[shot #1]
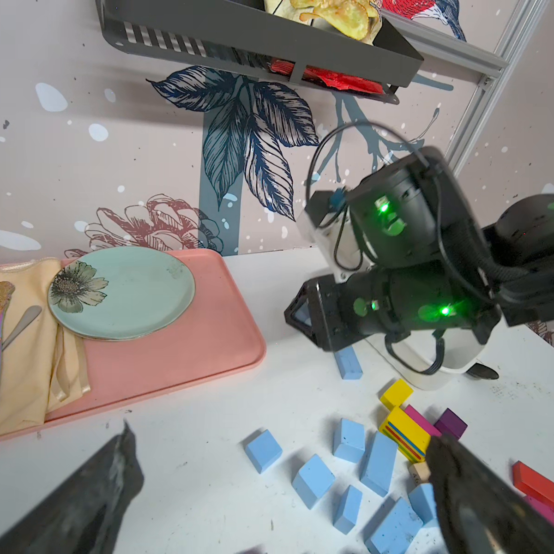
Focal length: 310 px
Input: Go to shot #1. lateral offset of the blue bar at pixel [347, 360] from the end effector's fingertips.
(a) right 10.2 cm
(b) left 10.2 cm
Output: a
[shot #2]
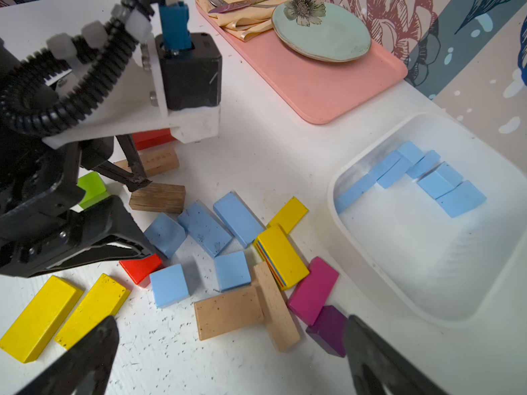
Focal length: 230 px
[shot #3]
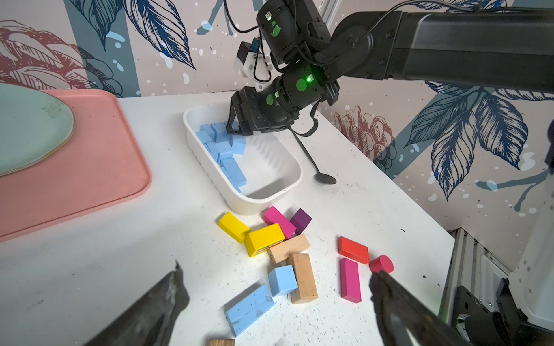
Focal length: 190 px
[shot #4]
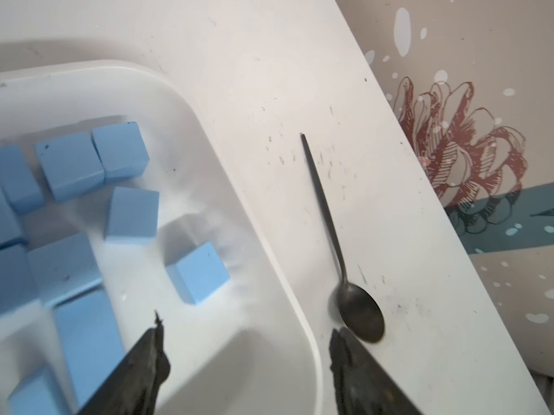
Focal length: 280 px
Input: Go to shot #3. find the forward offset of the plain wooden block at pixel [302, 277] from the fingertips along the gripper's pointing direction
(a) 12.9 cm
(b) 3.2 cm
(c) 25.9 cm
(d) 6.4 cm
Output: a
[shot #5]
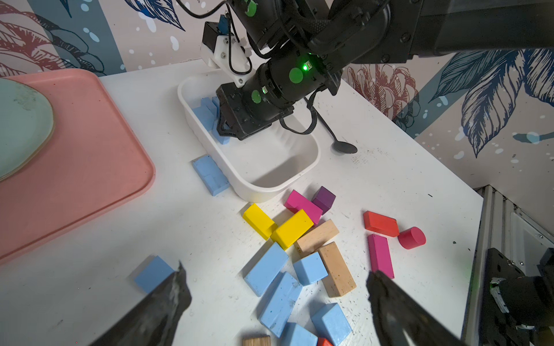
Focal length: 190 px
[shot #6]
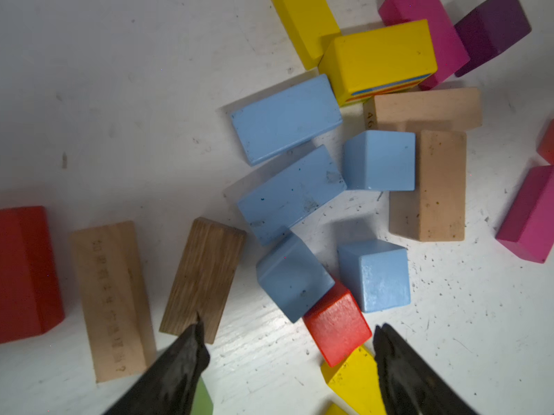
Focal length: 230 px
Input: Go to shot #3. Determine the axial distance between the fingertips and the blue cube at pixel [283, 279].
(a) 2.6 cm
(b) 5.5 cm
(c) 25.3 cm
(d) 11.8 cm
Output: d
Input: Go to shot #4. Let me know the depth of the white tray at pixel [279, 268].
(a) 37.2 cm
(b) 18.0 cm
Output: b
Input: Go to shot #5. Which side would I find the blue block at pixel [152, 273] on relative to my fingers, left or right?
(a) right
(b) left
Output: b
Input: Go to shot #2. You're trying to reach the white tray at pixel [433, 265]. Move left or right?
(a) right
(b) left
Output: a
